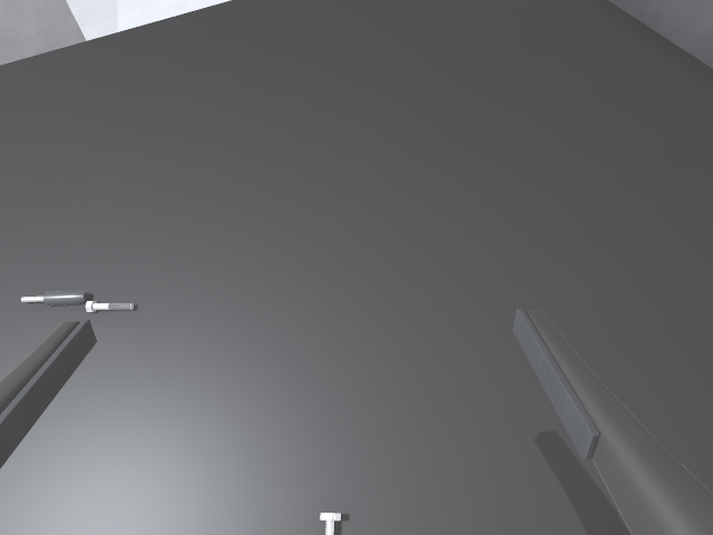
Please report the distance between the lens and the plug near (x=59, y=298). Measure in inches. 12.9 inches
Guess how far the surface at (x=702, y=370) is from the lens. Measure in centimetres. 32.2 centimetres
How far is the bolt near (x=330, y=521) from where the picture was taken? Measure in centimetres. 26.1 centimetres
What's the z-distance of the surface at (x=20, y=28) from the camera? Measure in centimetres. 105.7 centimetres
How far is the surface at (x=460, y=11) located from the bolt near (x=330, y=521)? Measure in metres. 0.550 metres
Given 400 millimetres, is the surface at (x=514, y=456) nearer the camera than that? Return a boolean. True
